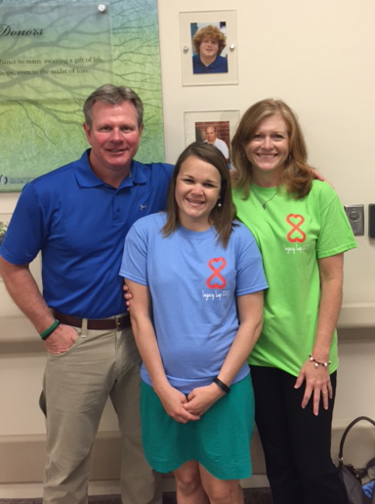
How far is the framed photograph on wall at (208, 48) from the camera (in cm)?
161.1
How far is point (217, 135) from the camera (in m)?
1.66
